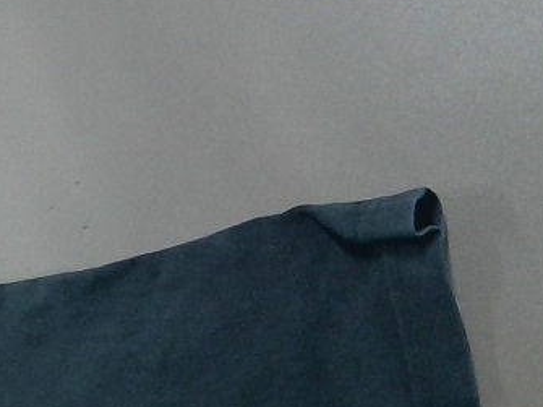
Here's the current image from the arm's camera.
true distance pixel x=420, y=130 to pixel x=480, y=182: 2.9 cm.
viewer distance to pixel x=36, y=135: 34.4 cm.
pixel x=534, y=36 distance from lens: 26.8 cm.
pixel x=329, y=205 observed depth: 28.0 cm.
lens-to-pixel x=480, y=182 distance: 26.7 cm.
